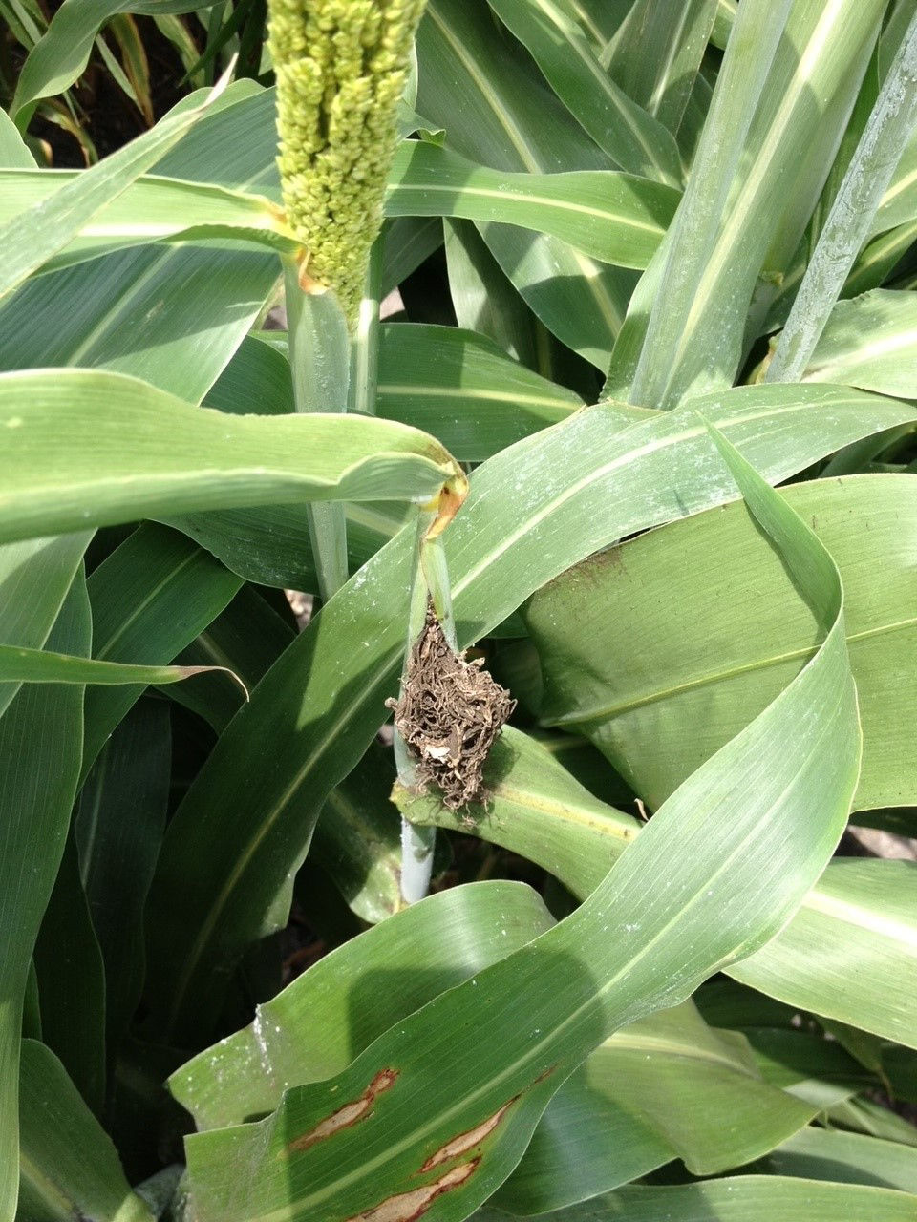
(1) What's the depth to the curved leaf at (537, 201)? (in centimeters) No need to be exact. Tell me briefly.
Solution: Approximately 69 cm.
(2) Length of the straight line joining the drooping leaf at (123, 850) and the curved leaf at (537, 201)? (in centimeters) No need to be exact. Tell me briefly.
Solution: About 43 cm, straight-line.
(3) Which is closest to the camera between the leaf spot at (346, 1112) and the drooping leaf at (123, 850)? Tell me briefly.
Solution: Closer: the leaf spot
